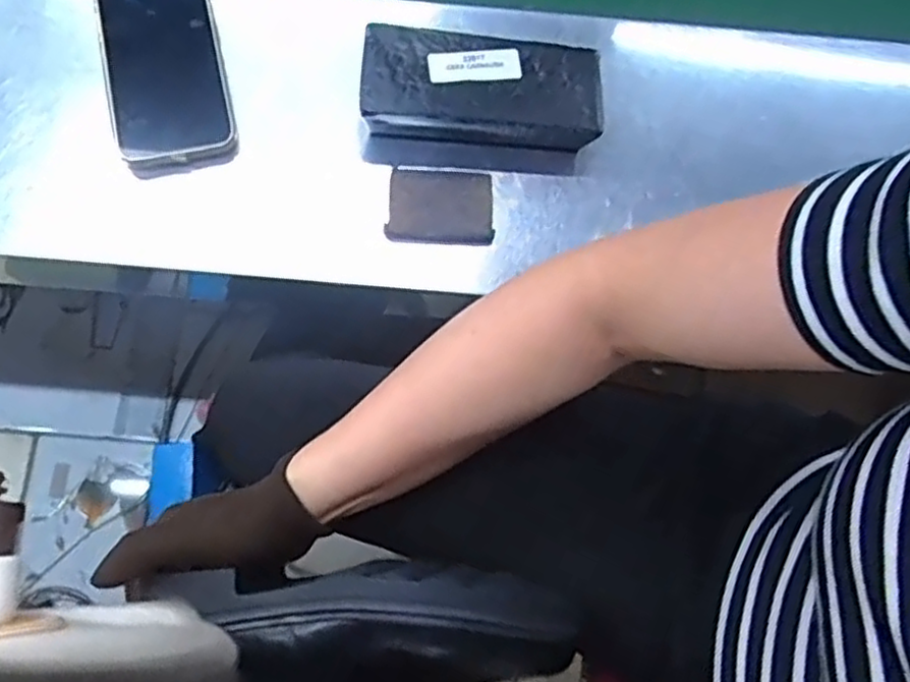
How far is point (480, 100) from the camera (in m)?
0.477
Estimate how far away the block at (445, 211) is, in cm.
48.8
